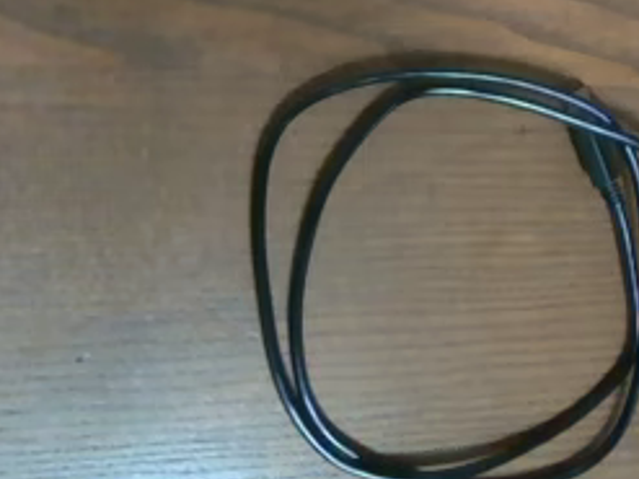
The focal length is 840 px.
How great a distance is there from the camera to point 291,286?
0.267 metres

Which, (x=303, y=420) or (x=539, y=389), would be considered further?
(x=539, y=389)

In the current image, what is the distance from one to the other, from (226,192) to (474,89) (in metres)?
0.088

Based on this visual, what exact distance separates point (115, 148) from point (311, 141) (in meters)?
0.058

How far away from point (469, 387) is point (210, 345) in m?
0.087

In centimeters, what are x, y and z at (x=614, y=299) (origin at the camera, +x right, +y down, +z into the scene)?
(10.7, 2.1, 29.2)

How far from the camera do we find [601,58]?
11.40 inches

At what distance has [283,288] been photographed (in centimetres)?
26.7

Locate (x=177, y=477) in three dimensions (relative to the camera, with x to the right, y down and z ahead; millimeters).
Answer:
(-42, 73, 261)

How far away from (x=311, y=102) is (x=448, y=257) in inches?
2.64

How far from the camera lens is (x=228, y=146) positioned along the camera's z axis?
0.863ft

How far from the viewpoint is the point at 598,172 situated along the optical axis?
28.8 centimetres

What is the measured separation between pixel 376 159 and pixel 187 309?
7.5 cm

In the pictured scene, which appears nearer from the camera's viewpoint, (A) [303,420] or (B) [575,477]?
(A) [303,420]

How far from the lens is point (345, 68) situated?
0.270m

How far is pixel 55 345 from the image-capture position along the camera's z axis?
9.99 inches

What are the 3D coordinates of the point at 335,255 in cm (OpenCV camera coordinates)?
(0.6, 0.5, 27.0)

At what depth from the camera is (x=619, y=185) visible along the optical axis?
0.293 meters

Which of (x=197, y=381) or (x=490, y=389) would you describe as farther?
(x=490, y=389)

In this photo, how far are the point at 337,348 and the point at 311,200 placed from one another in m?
0.048

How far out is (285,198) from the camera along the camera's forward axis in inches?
10.50
